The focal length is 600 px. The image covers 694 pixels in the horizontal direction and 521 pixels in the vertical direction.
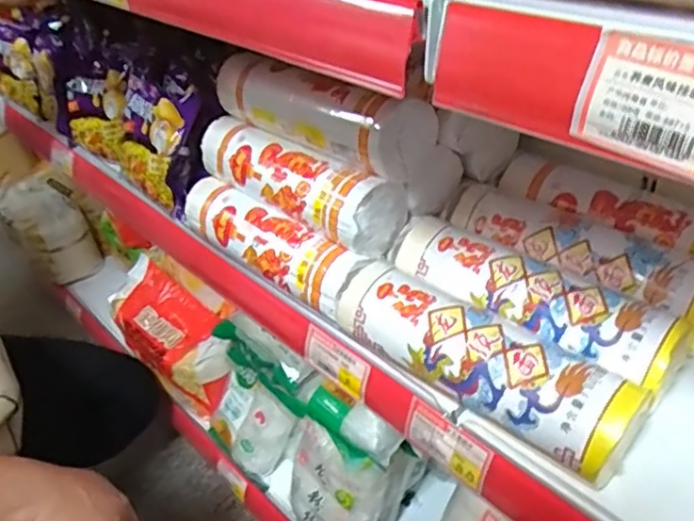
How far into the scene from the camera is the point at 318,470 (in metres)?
0.701

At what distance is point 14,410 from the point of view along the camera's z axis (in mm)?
623

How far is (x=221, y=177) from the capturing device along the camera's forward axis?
60.2cm

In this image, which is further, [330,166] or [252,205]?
[252,205]

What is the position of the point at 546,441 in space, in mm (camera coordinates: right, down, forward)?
(125, 114, 378)

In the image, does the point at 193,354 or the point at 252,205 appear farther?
the point at 193,354

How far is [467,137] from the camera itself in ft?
1.689

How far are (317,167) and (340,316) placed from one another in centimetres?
12.9

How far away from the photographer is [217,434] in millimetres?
879

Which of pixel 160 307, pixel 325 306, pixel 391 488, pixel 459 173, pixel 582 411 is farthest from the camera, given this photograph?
pixel 160 307

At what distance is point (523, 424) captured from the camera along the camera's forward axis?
38.8cm

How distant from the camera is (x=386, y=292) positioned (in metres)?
0.462

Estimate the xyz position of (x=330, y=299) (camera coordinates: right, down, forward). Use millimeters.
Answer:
(-14, 31, 490)

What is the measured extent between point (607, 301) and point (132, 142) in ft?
1.766

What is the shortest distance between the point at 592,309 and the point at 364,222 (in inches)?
7.17

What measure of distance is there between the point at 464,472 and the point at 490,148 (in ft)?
0.918

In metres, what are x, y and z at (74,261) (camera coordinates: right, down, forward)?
(-0.528, 0.002, 1.164)

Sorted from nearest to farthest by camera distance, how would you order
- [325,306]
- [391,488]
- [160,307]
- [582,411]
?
[582,411] → [325,306] → [391,488] → [160,307]

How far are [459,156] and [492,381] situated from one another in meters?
0.222

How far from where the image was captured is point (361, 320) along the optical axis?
469 millimetres

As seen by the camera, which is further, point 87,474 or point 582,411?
point 87,474

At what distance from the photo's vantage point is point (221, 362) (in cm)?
83.5

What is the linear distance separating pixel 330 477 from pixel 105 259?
73.9cm
